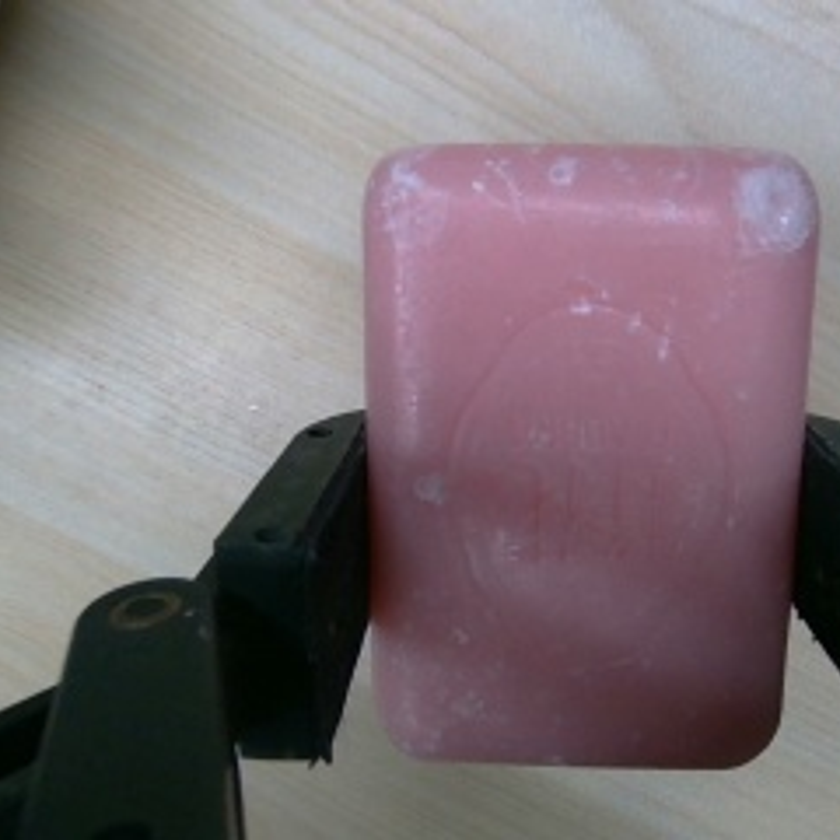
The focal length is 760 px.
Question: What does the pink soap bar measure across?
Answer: Edge to edge, the pink soap bar spans 0.048m.

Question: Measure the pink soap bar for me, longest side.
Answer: The estimate for the length of the pink soap bar is 0.070m.

